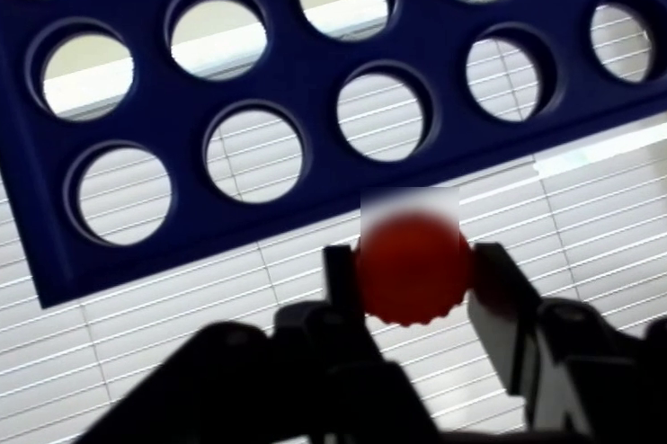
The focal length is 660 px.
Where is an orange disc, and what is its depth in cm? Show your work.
Position in the image: (412, 253)
Opposite edges: (356, 268), (470, 268)
Apparent span = 470 - 356 = 114 px
True span ≈ 2.7 cm
Depth = focal length · true span / apparent span = 660 · 2.7 / 114 = 15.6 cm
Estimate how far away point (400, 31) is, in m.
0.17
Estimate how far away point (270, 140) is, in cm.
71.0
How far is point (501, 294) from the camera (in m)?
0.14
